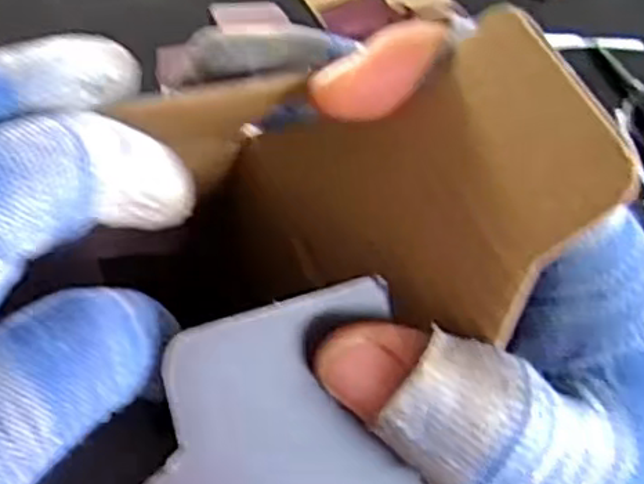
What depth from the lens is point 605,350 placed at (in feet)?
0.572

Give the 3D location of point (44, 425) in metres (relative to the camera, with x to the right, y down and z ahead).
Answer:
(-0.048, 0.032, 0.131)

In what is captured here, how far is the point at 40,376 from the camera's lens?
131 mm

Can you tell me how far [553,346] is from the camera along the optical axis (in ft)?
0.577

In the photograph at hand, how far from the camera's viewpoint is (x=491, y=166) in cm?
15.8

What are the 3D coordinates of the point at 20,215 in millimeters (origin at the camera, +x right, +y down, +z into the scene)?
(-48, -4, 120)

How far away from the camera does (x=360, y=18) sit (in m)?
1.034

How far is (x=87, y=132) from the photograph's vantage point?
5.13 inches

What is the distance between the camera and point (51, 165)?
12.3cm

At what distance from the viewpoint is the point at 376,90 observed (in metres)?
0.163

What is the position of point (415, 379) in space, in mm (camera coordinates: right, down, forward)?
(15, 24, 150)

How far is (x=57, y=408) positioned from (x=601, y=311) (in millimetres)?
109

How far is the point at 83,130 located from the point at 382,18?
0.951 m

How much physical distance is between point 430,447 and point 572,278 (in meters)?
0.048

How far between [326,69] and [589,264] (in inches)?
2.56

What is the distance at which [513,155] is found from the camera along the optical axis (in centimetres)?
15.4

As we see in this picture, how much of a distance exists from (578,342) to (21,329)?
0.111 meters
